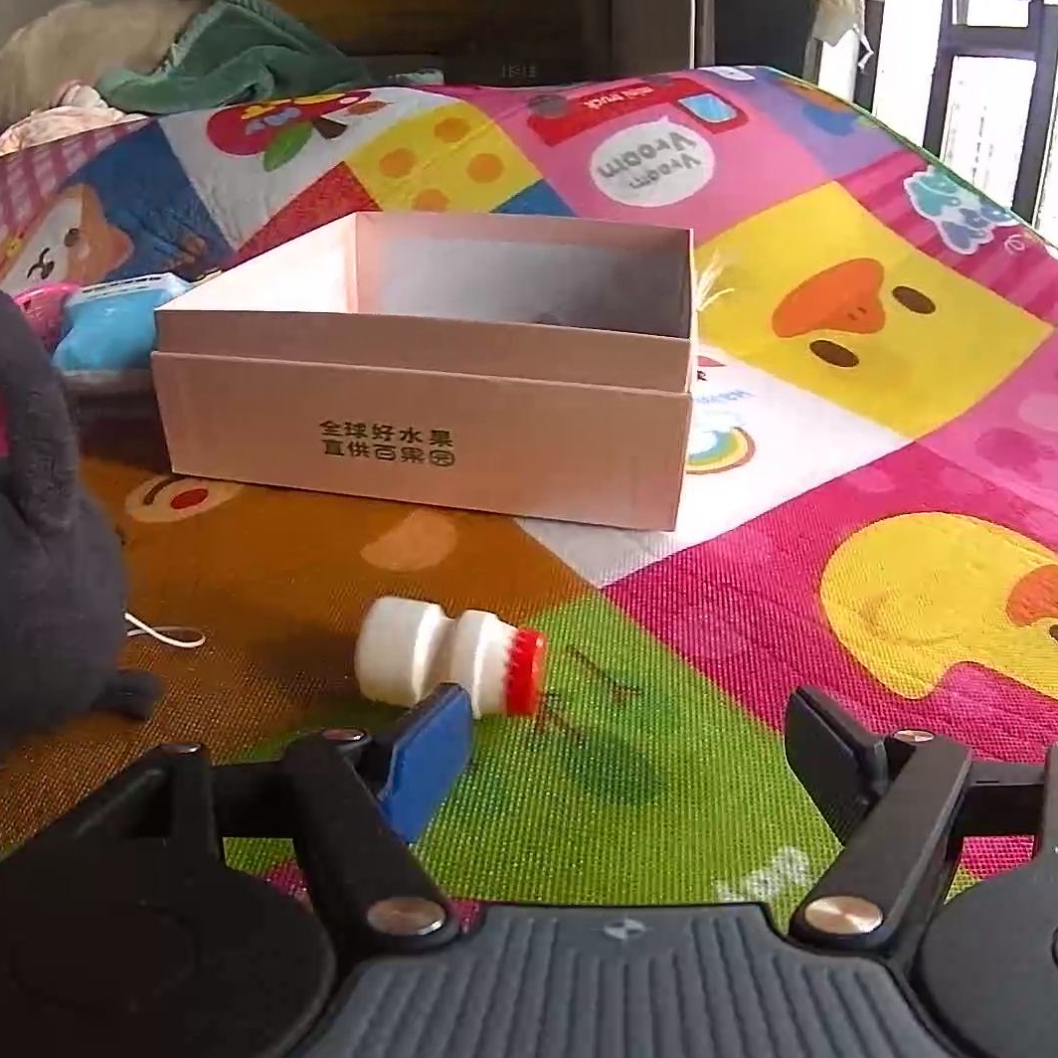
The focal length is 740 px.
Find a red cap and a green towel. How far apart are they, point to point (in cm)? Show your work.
Red cap: pixel (523, 669), depth ≈ 16.8 cm
Green towel: pixel (242, 50), depth ≈ 79.3 cm
Difference across the image ≈ 88.2 cm
Depth difference = 79.3 - 16.8 = 62.5 cm
Distance = sqrt(difference across the image^2 + depth difference^2) = sqrt(88.2^2 + 62.5^2) = 108.1 cm
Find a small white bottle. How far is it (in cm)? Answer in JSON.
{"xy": [413, 647], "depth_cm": 16.5}
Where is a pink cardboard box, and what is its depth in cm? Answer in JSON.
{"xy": [506, 364], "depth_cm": 22.6}
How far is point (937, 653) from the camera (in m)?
0.215
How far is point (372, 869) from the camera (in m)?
0.064
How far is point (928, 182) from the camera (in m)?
0.518
